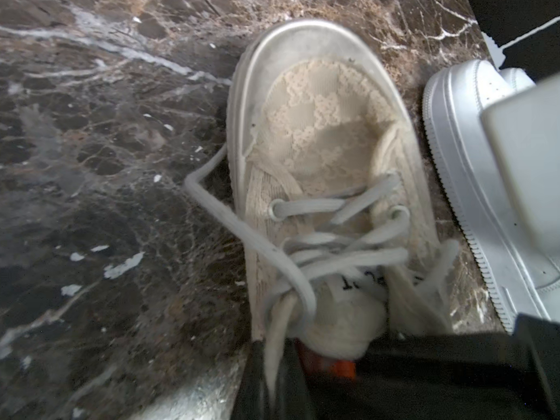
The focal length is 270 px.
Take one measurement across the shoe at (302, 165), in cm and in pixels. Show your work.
True span ~ 13.0 cm
Edge pixels: (255, 41), (369, 342)
Span in pixels = sqrt((369 - 255)**2 + (342 - 41)**2) = 322 px
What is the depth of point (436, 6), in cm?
37.0
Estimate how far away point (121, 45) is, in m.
0.15
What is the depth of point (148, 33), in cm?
16.3
